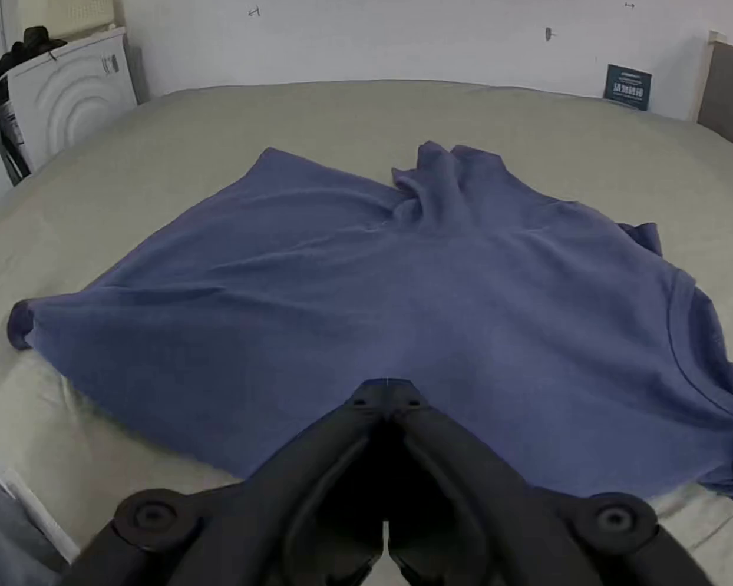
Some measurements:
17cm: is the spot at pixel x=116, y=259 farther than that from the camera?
Yes.
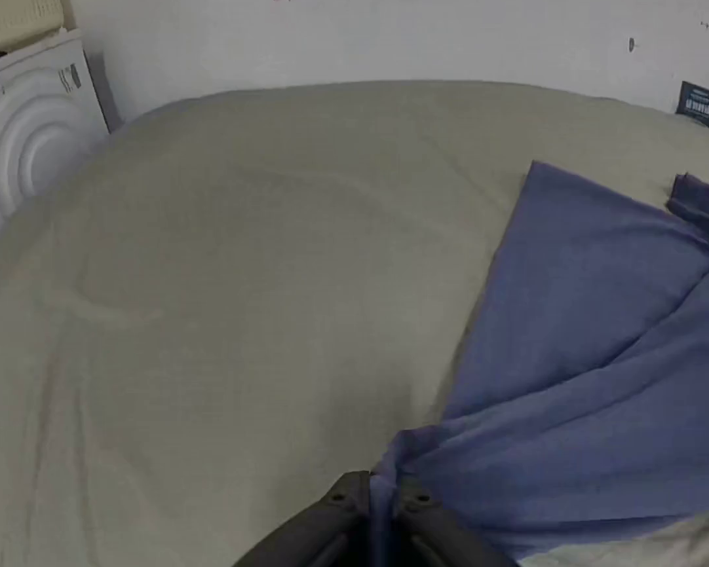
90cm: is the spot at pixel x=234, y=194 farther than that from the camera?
No.
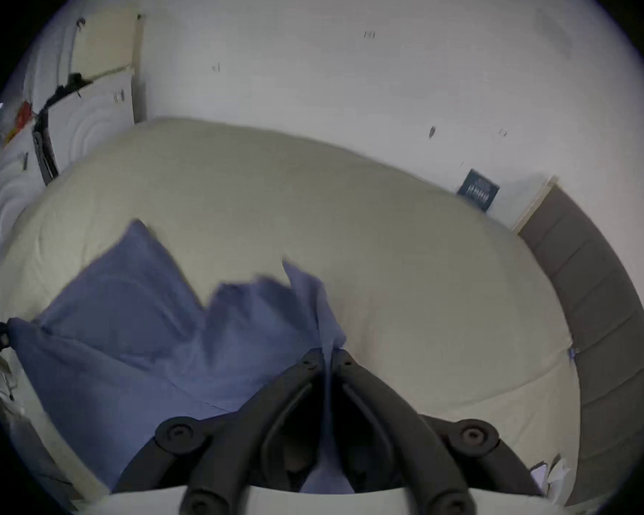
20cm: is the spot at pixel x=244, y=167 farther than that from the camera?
Yes.
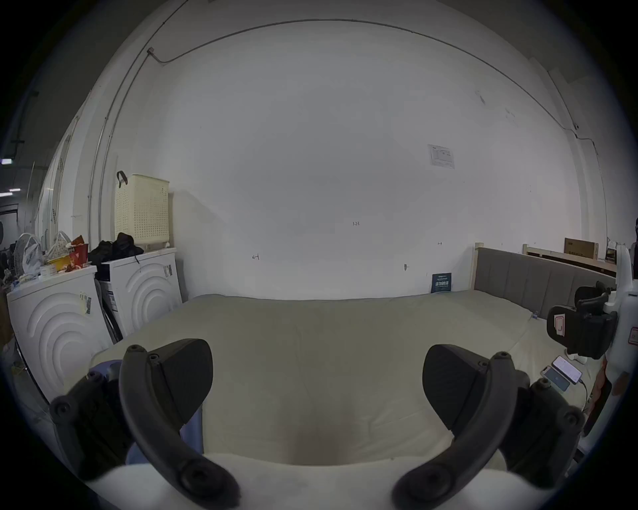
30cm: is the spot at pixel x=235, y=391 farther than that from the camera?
Yes.
